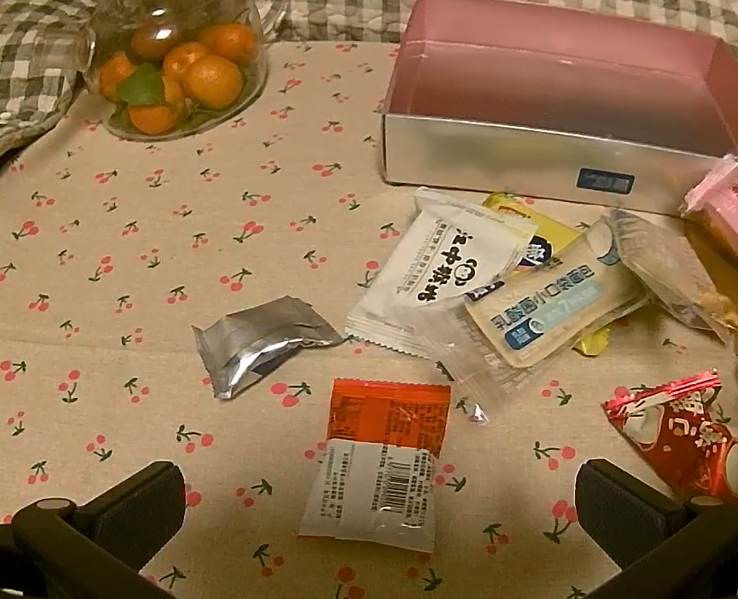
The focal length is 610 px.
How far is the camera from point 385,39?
47.0 centimetres

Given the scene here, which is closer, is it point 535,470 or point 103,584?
point 103,584

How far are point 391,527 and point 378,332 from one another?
94 mm

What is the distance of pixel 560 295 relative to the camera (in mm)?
238

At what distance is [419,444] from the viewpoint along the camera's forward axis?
23.2 centimetres

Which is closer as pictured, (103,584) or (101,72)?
(103,584)

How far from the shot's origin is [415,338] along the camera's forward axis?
26.9cm

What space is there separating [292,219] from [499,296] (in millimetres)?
143

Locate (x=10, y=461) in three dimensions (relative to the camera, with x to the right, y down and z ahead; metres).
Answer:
(-0.167, 0.074, 0.238)

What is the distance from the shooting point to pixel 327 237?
12.75 inches

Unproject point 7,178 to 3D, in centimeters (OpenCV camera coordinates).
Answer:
(-24.4, -8.4, 35.2)

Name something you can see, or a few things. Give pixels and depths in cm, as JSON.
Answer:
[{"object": "silver foil packet", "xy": [255, 346], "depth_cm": 26.0}, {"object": "white packet", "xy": [438, 268], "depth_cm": 27.1}, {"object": "empty pink-lined silver box", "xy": [556, 98], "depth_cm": 40.8}, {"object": "orange-and-white packet", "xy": [381, 464], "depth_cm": 22.5}]

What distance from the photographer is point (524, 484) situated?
0.744 feet

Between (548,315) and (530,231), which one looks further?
(530,231)

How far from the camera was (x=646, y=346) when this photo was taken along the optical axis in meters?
0.264

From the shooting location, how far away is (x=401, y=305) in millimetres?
266

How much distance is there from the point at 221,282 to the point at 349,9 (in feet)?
0.924

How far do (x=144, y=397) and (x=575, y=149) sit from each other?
249 millimetres
